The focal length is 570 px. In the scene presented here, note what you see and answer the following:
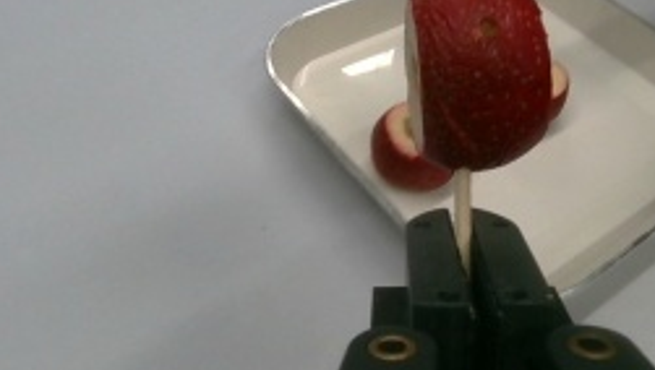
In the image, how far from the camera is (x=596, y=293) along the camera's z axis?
17.1cm

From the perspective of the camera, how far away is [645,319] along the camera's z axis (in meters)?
0.164

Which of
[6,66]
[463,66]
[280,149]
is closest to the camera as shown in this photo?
[463,66]

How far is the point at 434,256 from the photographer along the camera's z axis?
8.4 cm

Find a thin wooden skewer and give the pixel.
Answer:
(463,191)

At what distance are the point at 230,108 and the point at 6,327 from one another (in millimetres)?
105

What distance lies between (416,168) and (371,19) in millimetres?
94

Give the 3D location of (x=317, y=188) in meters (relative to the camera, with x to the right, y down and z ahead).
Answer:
(-0.003, 0.002, 0.200)

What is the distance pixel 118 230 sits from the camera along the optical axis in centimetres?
19.1

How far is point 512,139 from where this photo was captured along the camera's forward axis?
0.277ft

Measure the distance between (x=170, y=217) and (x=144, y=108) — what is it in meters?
0.055

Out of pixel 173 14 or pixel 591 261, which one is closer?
pixel 591 261

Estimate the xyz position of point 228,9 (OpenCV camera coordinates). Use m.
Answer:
(-0.043, -0.079, 0.269)

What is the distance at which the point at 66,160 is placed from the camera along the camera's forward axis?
0.211 meters

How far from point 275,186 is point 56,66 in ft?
0.361

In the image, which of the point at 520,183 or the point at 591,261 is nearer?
the point at 591,261

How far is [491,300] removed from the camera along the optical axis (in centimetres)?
7.3

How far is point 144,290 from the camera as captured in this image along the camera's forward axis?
0.177m
